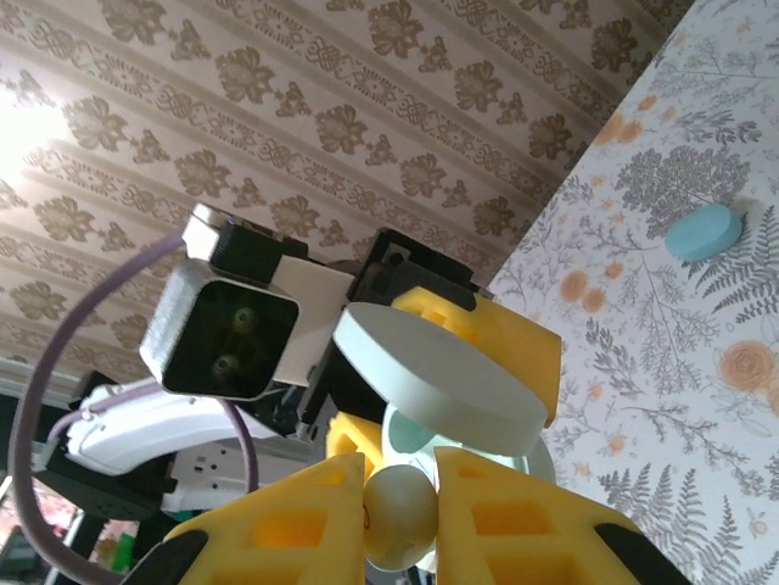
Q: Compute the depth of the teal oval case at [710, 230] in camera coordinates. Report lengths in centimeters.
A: I'd say 41.3 cm.
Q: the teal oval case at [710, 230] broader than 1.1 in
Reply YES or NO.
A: YES
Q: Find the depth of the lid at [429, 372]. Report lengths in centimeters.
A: 9.4 cm.
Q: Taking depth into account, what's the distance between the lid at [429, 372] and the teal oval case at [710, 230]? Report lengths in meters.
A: Looks like 0.425 m.
